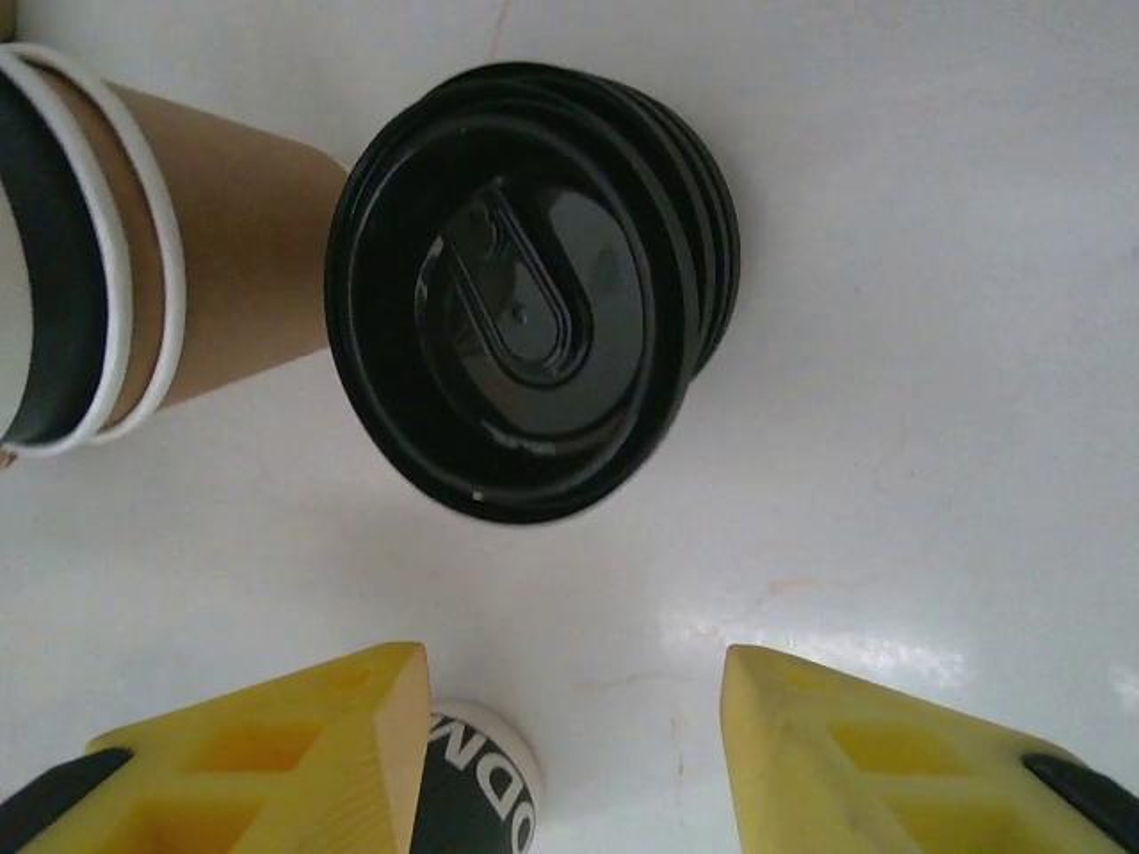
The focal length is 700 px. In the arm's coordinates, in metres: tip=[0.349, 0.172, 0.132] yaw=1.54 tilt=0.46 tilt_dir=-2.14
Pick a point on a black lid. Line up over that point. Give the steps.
Black lid: at (527, 292)
Where the gripper would land: (737, 458)
Gap right in the image ≈ -0.040 m
Gap up in the image ≈ 0.047 m
Image right, in the arm's axes = (cos(yaw), sin(yaw)) = (cos(1.54), sin(1.54)) = (0.031, 1.000)
Image up, in the arm's axes = (-sin(yaw), cos(yaw)) = (-1.000, 0.031)
Move = gap right × image right + gap up × image up = -0.040 × (0.031, 1.000) + 0.047 × (-1.000, 0.031) = (-0.048, -0.039) m
New position = tip + move = (0.349, 0.172) + (-0.048, -0.039) = (0.301, 0.133) m
Length of the move = √((-0.048)² + (-0.039)²) = 0.062 m
Already lined up (within 0.02 m)? 0.062 ≥ 0.02, so no
